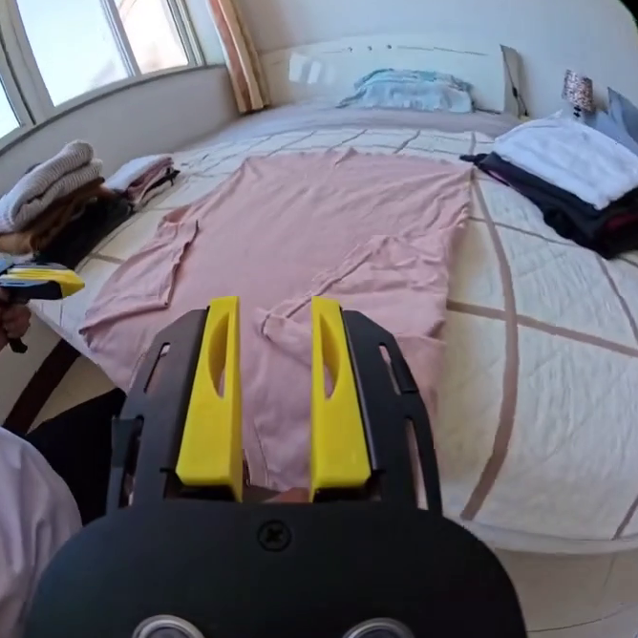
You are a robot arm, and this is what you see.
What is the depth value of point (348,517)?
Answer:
about 4.6 centimetres
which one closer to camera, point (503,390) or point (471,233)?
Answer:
point (503,390)
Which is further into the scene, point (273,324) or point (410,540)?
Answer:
point (273,324)
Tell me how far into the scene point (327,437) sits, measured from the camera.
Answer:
about 6.7 centimetres
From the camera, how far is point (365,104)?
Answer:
about 147.1 centimetres
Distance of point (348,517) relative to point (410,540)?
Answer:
about 1.5 centimetres
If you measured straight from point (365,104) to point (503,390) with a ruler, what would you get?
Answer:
about 195.7 centimetres
